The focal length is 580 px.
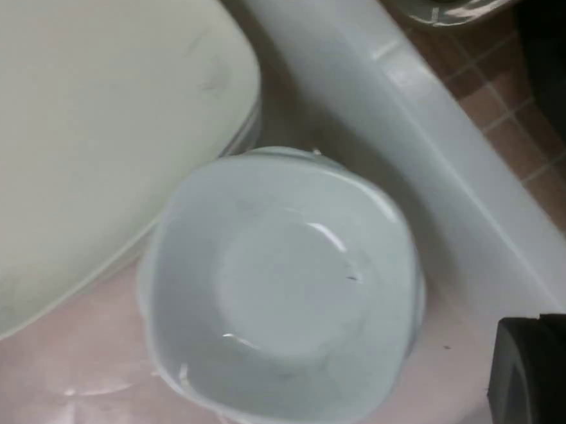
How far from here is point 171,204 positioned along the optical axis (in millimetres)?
280

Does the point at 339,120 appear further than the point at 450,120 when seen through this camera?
Yes

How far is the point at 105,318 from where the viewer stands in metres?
0.37

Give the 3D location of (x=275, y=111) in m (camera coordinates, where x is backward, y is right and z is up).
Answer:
(-0.368, -0.005, 0.064)

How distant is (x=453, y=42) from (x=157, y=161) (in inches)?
7.66

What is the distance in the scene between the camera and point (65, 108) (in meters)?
0.34

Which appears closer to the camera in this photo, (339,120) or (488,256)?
(488,256)

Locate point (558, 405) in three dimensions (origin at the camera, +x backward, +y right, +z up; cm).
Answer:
(-8.6, 4.2, -2.9)

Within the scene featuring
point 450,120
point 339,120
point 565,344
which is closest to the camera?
point 565,344

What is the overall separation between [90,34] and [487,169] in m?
0.24

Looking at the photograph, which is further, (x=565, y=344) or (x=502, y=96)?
(x=502, y=96)

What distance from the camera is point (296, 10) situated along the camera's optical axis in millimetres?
260

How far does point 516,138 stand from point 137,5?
0.24 m

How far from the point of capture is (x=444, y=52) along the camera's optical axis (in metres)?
0.36

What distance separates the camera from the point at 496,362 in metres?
0.11

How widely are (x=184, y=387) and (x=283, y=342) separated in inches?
2.04

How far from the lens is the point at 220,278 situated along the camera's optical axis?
0.978 ft

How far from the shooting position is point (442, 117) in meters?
0.22

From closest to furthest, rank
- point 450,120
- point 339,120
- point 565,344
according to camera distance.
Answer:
point 565,344
point 450,120
point 339,120

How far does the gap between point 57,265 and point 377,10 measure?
0.710ft

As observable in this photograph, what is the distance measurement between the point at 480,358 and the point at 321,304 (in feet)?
0.39

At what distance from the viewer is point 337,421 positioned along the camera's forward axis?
0.859 feet

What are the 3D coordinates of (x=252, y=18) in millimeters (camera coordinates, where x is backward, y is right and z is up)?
(-337, -18, 112)
